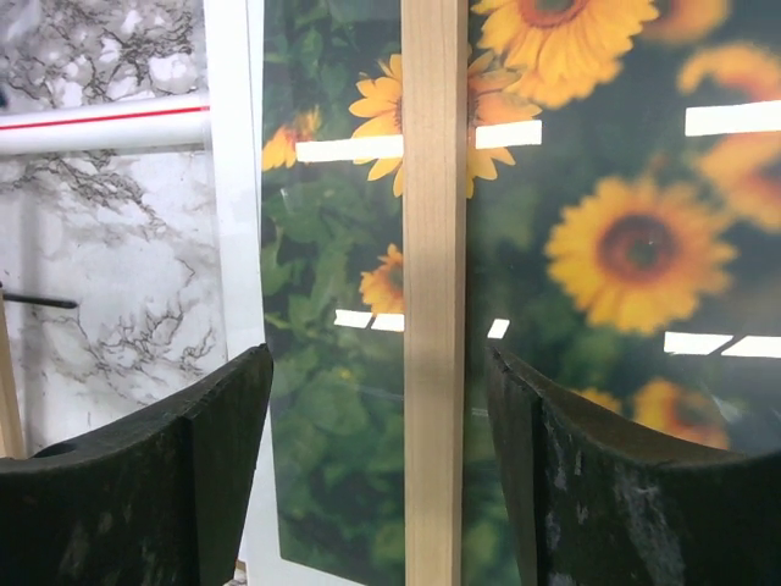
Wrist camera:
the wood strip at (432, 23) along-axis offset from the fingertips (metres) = 0.102
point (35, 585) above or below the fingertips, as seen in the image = below
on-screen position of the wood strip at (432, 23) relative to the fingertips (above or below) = above
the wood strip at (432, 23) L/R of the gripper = right
